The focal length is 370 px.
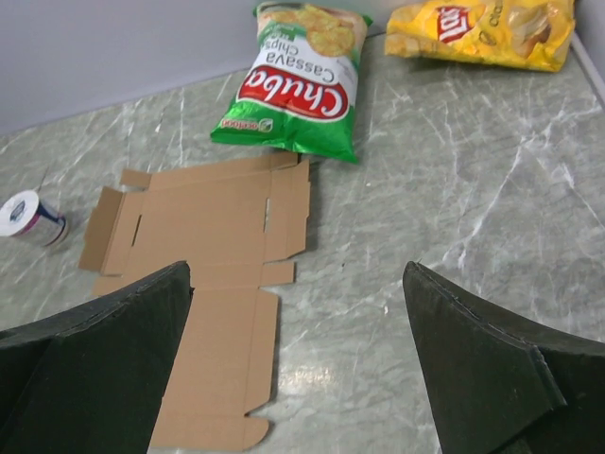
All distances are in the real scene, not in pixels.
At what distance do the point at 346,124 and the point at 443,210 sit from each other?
15.0 cm

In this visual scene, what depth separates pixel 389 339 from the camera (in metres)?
0.359

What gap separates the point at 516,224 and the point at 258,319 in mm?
287

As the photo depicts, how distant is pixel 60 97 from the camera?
2.261 ft

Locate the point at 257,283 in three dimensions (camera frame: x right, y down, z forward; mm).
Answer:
(-60, 67, 427)

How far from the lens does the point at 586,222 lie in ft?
1.171

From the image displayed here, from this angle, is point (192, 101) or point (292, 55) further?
point (192, 101)

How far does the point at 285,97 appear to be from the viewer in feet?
1.408

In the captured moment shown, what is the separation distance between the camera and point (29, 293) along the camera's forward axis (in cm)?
52.4

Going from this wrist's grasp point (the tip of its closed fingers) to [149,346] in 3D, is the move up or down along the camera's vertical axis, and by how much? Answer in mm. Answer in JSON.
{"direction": "down", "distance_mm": 18}

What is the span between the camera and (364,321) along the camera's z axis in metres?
0.373

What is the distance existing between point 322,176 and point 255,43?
0.950 ft

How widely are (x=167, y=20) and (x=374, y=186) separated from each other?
0.417 meters

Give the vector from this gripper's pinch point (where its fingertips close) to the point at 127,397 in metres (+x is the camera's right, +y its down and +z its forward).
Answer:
(-0.043, 0.028, -0.051)

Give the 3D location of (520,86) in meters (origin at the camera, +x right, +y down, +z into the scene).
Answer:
(0.258, -0.169, 0.451)

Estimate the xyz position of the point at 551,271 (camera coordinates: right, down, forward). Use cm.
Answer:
(22.7, 4.4, 34.5)

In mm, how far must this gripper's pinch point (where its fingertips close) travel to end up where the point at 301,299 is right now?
261

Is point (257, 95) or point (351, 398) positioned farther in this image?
point (257, 95)

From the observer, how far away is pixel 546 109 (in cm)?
42.6

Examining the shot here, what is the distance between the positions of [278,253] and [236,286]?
0.061 metres

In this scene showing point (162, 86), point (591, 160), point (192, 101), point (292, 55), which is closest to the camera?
point (591, 160)

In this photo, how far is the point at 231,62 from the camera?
0.631 metres

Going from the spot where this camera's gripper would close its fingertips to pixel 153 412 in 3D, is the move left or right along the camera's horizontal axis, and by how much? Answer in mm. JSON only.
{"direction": "left", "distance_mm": 43}

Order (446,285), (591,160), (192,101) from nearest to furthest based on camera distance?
1. (446,285)
2. (591,160)
3. (192,101)

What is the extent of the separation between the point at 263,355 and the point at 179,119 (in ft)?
1.364

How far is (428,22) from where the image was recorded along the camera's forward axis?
49.6 centimetres

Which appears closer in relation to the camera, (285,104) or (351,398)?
(351,398)
